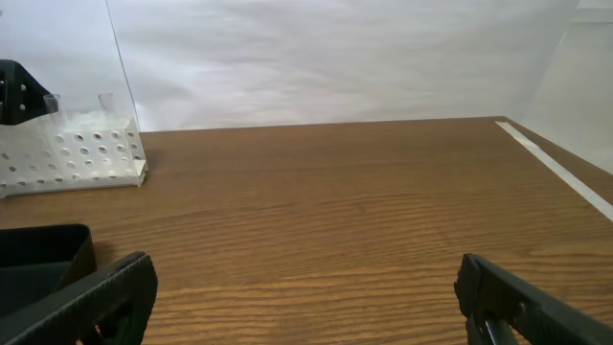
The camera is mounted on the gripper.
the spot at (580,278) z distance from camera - 32.2 centimetres
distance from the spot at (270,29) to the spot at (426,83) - 32.7 centimetres
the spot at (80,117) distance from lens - 42.6 centimetres
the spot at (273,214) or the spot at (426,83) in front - the spot at (273,214)
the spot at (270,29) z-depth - 54.1 centimetres
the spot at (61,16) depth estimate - 48.5 centimetres
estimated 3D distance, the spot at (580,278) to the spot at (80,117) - 62.9 centimetres
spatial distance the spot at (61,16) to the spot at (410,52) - 58.9 centimetres
